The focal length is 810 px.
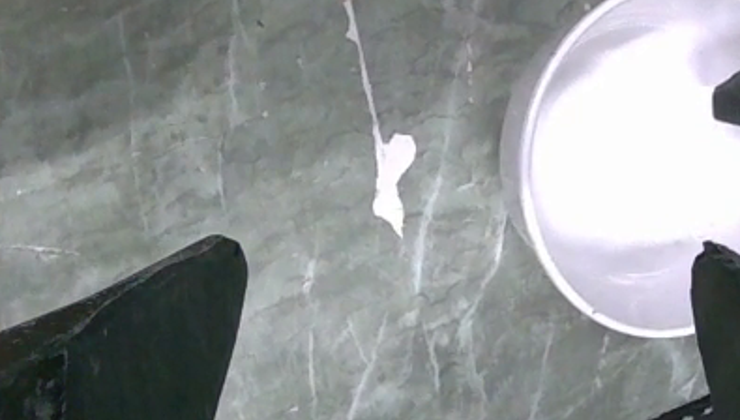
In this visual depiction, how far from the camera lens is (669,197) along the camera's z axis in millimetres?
285

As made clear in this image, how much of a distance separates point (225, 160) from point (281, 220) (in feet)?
0.084

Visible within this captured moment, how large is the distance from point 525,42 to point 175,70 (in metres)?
0.114

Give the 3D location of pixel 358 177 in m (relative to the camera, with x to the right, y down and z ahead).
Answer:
(-0.003, -0.011, 0.267)

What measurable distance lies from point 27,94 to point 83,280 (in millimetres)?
56

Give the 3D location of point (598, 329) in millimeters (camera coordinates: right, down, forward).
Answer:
(87, 45, 299)

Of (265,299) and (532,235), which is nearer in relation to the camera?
(532,235)

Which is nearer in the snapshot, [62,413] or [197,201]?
[62,413]

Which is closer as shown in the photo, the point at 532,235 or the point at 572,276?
the point at 532,235

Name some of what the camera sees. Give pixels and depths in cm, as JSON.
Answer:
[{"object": "white bowl", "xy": [643, 154], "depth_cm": 28.5}]

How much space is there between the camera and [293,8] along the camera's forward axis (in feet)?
0.828

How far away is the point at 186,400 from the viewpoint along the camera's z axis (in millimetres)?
130

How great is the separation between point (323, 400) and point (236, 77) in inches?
4.30

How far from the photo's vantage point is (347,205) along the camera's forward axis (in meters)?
0.268

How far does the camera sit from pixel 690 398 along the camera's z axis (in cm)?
31.5

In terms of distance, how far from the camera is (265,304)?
0.878 ft

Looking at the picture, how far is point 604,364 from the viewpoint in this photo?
0.992ft

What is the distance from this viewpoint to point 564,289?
9.11 inches
